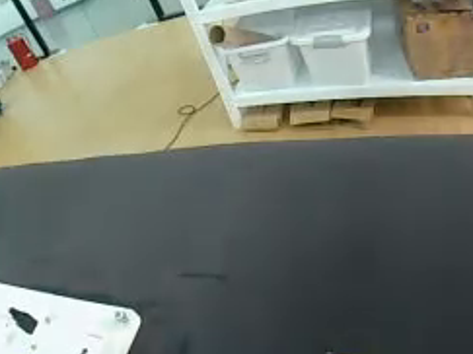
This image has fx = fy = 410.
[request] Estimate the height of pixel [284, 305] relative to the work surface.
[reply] 0 cm
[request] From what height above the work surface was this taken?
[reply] 27 cm
